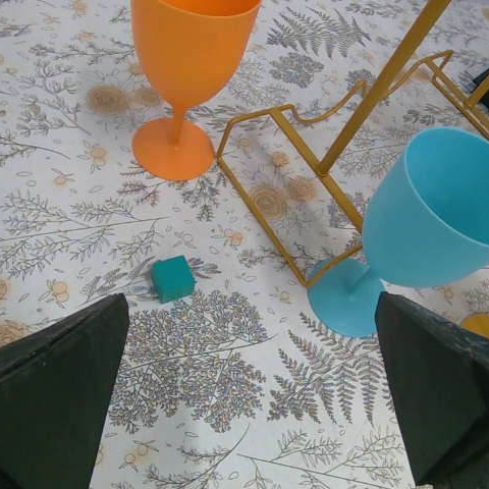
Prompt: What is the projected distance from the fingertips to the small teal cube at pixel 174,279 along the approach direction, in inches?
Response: ~4.3 in

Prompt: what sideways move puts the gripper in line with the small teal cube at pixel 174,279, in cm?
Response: 6.0 cm to the left

